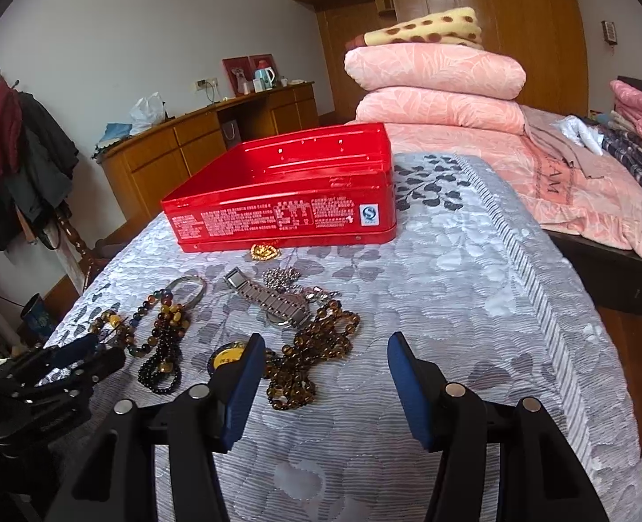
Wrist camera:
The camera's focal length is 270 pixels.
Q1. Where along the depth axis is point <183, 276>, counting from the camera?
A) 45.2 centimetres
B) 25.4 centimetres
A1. B) 25.4 centimetres

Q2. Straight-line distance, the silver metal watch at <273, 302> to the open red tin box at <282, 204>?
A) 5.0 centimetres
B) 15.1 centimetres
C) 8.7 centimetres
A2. C) 8.7 centimetres

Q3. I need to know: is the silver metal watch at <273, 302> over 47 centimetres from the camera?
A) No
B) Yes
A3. A) No

